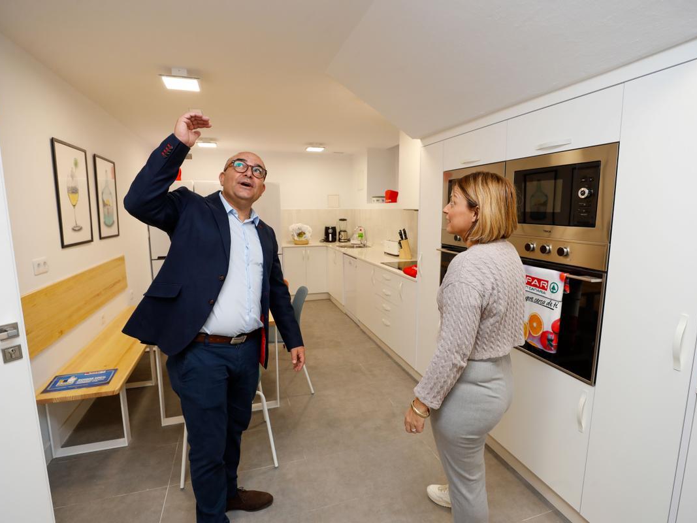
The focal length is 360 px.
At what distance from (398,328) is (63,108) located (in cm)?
318

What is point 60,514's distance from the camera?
175 cm

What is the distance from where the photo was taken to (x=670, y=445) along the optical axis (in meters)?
1.28

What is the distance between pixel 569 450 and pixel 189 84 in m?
3.27

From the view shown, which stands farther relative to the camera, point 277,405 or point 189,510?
point 277,405

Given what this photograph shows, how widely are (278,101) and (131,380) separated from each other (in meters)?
2.81

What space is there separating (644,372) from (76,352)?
10.6 feet

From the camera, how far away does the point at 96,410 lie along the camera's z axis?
8.89 feet

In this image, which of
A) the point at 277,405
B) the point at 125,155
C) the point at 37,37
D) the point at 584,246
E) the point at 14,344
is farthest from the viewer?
the point at 125,155

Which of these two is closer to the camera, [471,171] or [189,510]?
[189,510]

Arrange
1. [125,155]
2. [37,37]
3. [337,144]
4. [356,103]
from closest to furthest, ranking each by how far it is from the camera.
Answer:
[37,37]
[356,103]
[125,155]
[337,144]

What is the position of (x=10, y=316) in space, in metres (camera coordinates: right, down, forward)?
(-1.22, 0.20, 1.28)

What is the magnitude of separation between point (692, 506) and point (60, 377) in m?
3.04

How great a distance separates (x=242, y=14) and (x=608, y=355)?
231 cm

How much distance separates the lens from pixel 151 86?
2.79 meters

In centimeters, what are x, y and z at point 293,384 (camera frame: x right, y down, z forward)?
(-48, 107, 312)

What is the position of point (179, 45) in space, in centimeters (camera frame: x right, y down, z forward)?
(-100, -127, 211)

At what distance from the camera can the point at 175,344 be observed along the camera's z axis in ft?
4.60

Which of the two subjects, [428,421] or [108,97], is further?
[108,97]

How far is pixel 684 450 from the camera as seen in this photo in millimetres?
1240

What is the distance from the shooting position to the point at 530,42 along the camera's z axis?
4.92 ft

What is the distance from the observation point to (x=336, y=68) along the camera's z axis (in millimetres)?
2429

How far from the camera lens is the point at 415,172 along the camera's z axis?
3.37m
